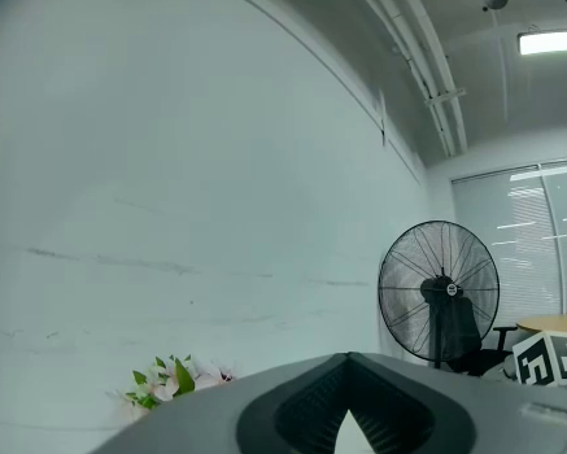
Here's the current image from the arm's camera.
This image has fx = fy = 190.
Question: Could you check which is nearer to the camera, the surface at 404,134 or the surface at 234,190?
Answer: the surface at 234,190

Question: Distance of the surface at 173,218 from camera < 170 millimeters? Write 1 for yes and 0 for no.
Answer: 0

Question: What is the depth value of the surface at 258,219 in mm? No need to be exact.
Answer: 529 millimeters

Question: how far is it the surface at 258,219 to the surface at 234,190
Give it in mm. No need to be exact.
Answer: 97 millimeters

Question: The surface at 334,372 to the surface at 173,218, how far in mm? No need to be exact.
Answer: 424 millimeters

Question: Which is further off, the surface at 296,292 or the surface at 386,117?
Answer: the surface at 386,117

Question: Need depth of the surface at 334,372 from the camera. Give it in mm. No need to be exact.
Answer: 80 millimeters

